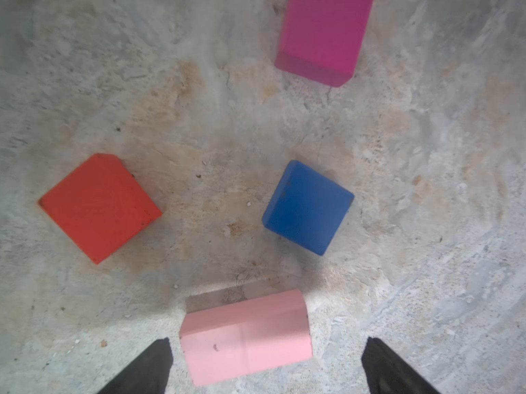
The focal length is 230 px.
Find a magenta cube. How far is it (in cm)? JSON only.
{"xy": [323, 29], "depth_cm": 8.4}
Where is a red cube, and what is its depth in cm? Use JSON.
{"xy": [99, 206], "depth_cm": 8.7}
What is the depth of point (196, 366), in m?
0.10
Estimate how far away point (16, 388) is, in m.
0.12
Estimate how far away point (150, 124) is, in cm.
9.8
